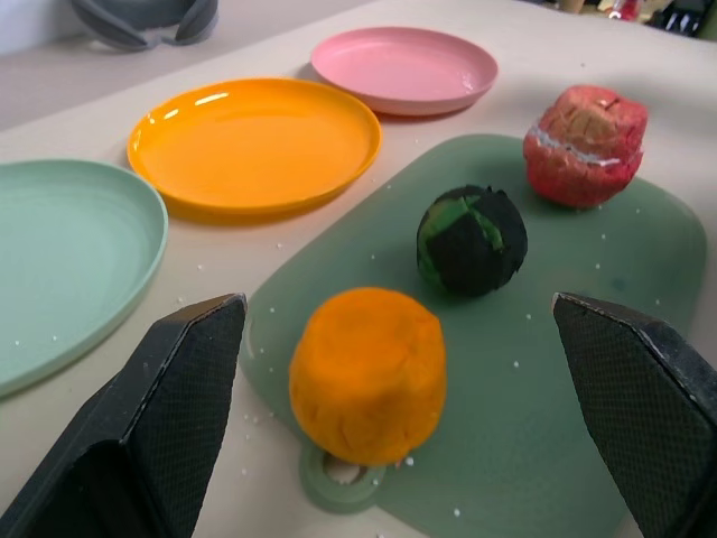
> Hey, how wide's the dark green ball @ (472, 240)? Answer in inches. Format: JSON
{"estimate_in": 2.2}
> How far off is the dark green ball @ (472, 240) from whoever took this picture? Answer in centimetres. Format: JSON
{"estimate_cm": 22.0}
